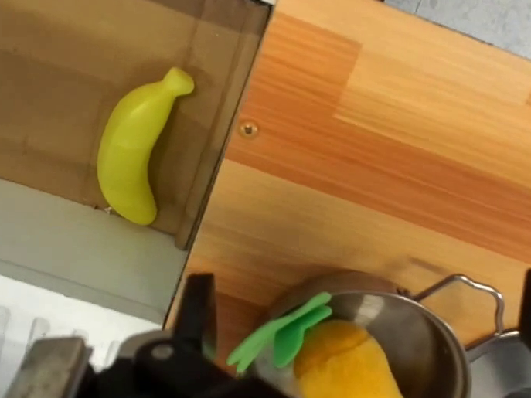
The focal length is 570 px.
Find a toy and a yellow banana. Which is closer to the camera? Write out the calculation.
Toy: at (349, 372), depth ≈ 24.1 cm
Yellow banana: at (135, 148), depth ≈ 32.8 cm
Depths: 24.1 < 32.8
Closer to the camera: toy
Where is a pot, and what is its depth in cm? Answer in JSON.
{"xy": [437, 352], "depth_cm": 26.5}
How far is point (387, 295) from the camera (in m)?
0.24
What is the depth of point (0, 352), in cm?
27.2
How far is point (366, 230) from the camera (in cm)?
25.8
